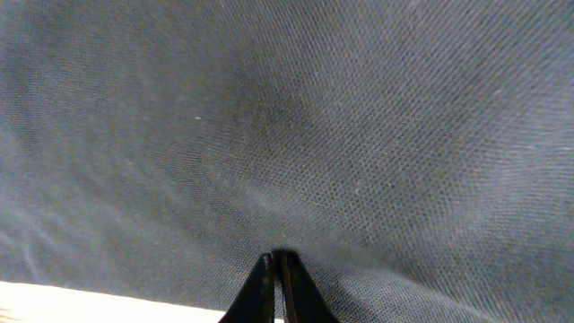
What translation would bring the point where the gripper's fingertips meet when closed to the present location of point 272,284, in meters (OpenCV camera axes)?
(-0.003, -0.004, -0.022)

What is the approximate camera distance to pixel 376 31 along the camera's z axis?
0.217ft

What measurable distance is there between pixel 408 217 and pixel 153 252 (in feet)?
0.31

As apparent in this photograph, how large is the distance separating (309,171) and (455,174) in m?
0.04

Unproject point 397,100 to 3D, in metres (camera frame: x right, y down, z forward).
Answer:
(0.028, -0.014, 0.070)

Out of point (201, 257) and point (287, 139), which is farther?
point (201, 257)

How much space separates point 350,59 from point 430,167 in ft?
0.11

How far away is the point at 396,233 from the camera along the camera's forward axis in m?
0.08

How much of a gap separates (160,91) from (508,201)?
9.8 centimetres

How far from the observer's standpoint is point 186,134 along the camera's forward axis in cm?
9.3

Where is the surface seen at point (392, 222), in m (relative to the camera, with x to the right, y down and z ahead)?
(0.029, 0.016, 0.078)

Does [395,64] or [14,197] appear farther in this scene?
[14,197]

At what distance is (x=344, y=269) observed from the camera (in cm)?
8.8

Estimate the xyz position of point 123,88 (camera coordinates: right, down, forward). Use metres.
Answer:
(-0.052, -0.023, 0.093)

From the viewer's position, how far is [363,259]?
84 mm

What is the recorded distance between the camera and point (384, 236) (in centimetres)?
7.9

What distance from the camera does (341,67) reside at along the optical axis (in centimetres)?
7.1

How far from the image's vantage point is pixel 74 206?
0.391ft

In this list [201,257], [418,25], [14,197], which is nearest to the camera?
[418,25]

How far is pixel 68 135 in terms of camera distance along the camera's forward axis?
4.23 inches

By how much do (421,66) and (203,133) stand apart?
0.06 m

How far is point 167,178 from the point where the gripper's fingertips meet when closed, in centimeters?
5.0

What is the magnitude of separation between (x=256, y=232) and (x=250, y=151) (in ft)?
0.09

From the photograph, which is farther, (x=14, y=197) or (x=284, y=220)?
(x=14, y=197)

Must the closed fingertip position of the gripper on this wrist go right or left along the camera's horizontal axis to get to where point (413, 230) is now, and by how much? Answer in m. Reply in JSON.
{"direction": "right", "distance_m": 0.034}

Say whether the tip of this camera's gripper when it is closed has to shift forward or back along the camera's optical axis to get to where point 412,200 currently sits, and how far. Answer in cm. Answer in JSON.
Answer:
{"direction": "back", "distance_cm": 2.0}

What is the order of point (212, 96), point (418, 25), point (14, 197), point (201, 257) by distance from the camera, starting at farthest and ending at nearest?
point (14, 197) > point (201, 257) > point (212, 96) > point (418, 25)
